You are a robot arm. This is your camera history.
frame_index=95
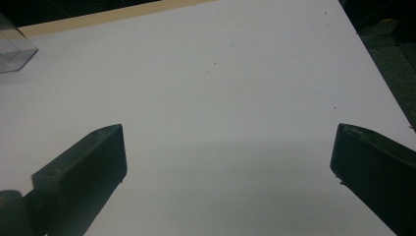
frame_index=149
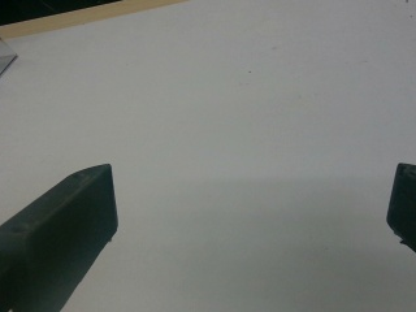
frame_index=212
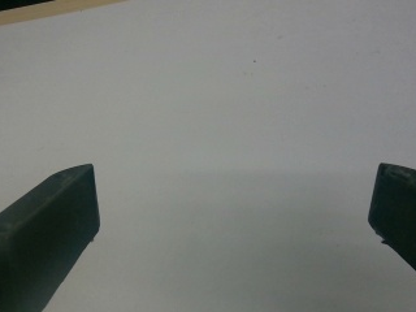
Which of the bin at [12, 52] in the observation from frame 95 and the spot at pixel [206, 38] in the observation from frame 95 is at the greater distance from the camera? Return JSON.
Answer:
{"value": "bin at [12, 52] in the observation from frame 95"}
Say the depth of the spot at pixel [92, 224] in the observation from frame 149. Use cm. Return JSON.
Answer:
{"value_cm": 7.8}
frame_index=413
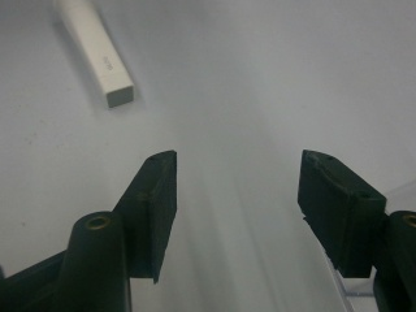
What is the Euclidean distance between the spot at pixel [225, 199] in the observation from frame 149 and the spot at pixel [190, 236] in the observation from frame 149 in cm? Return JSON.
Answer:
{"value_cm": 3.2}
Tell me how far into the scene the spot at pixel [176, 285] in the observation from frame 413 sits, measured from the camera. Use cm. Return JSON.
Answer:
{"value_cm": 15.0}
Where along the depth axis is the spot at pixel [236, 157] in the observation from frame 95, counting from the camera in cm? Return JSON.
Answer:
{"value_cm": 17.8}
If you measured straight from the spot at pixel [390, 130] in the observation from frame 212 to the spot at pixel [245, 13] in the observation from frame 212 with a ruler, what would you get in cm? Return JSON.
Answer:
{"value_cm": 18.0}
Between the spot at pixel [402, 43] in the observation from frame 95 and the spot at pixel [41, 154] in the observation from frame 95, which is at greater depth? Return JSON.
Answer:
{"value": "spot at pixel [402, 43] in the observation from frame 95"}
